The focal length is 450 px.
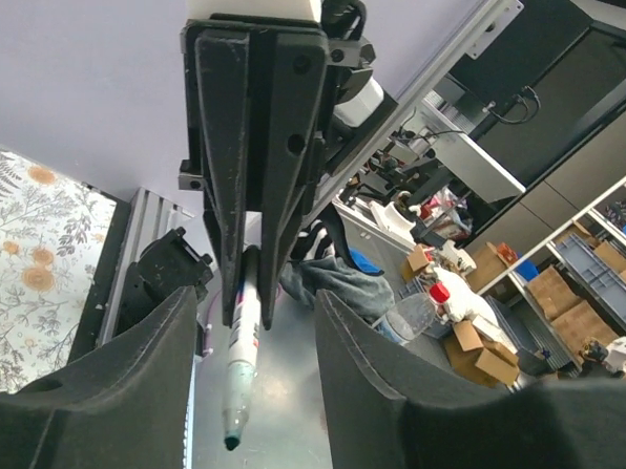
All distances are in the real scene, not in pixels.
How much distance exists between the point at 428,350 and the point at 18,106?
2.964 m

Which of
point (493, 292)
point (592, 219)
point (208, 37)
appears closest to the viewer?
point (208, 37)

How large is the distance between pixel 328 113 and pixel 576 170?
5.024 metres

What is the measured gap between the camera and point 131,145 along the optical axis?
774 mm

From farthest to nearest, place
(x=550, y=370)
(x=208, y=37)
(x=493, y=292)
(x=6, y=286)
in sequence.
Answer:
(x=493, y=292) > (x=550, y=370) > (x=6, y=286) > (x=208, y=37)

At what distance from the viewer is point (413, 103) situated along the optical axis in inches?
31.33

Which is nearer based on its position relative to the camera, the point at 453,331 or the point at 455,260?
the point at 453,331

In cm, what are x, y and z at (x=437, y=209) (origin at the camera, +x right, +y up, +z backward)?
(126.3, 26.1, -481.8)

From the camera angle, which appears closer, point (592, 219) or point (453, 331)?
point (453, 331)

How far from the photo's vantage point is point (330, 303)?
0.407 feet

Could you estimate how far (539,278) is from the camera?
4.029 m

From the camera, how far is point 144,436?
0.243ft

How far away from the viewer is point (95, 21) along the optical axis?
2.115 feet

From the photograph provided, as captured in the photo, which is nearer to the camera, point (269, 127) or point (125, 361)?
point (125, 361)

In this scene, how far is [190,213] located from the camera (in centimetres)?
87.8

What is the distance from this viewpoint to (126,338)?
0.091 m

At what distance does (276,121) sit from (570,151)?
505.3 centimetres

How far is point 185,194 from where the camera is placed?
2.817 ft

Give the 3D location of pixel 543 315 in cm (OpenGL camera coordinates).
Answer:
(186.5, -66.0, -388.4)

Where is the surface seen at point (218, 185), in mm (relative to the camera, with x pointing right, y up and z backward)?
(-41, 21, -191)

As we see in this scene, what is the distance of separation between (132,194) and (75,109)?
18.5cm

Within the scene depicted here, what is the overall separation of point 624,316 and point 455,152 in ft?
10.547

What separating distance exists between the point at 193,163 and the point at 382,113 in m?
0.370
